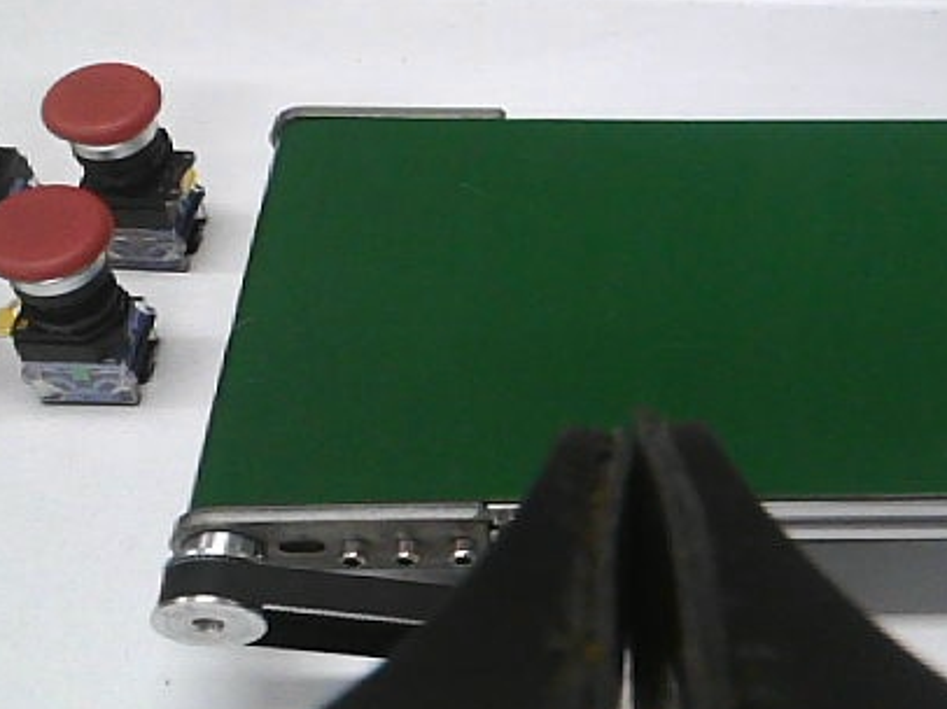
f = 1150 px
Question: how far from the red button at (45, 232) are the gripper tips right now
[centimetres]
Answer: 29.2

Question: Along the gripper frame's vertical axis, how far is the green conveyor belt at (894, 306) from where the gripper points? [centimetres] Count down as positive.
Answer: 7.2

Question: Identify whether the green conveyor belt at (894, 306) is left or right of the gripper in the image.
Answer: right

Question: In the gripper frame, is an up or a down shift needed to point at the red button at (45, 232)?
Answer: down

